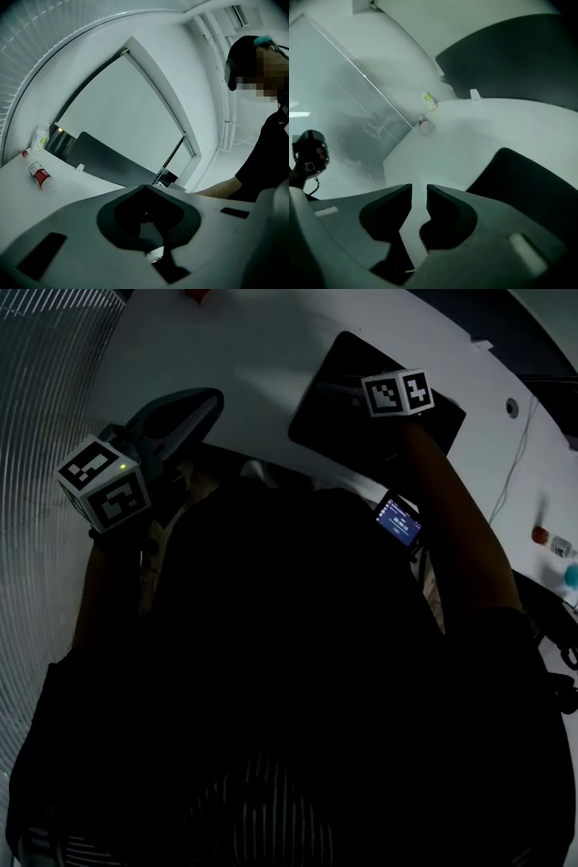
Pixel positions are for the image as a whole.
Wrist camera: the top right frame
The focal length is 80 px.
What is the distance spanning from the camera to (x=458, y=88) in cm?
38.4

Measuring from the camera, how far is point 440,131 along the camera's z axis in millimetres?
400

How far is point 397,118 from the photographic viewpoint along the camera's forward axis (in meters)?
0.543

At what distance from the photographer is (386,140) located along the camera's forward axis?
543mm

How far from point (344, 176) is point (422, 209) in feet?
2.008

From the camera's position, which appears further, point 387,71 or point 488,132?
point 387,71

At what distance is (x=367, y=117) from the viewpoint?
0.428 m

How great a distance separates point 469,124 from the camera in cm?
32.4

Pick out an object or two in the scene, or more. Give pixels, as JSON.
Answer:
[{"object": "mat", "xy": [535, 191]}]

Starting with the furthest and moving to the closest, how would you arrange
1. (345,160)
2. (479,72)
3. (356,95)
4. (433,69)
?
(433,69), (345,160), (356,95), (479,72)

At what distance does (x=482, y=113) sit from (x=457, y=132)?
0.131 meters

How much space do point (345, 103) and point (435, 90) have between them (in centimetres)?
63.1

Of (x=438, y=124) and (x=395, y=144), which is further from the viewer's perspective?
(x=395, y=144)

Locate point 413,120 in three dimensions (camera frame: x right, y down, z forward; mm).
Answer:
(-144, -181, 597)

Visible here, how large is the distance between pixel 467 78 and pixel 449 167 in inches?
14.63

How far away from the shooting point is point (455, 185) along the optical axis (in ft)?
0.720

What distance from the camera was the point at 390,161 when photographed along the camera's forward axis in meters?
0.494

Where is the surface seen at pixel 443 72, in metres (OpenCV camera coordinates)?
(0.063, -0.350, 0.346)
